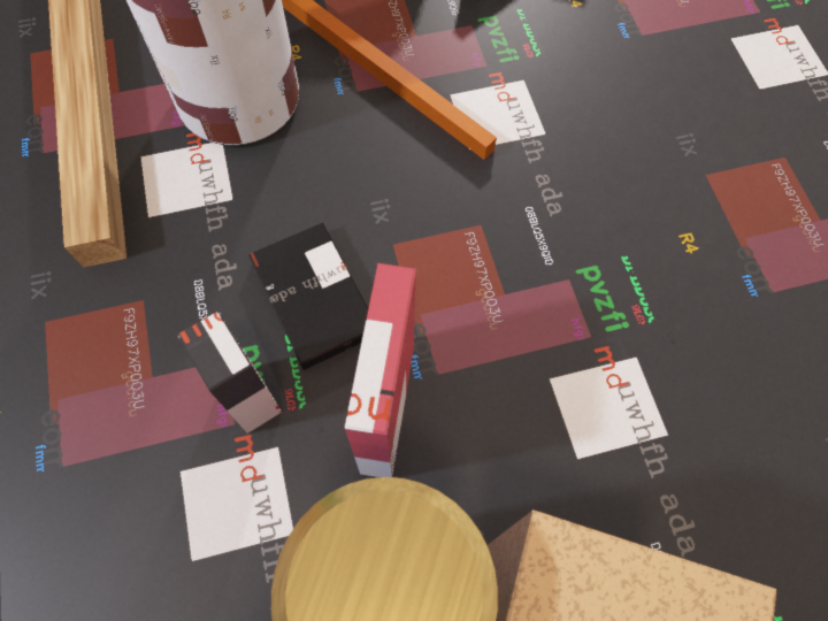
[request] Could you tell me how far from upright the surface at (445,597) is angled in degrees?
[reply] 90°
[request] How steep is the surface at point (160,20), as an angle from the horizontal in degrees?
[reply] 90°
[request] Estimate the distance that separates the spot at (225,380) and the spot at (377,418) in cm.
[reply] 6.1 cm
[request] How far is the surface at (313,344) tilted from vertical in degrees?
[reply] 90°
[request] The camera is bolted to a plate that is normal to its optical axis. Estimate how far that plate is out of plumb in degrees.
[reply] 67°
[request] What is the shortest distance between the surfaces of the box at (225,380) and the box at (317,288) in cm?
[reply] 1.8 cm
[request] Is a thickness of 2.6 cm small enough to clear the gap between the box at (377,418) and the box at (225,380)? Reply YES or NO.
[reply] YES
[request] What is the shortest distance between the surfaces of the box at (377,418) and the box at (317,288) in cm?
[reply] 0.6 cm
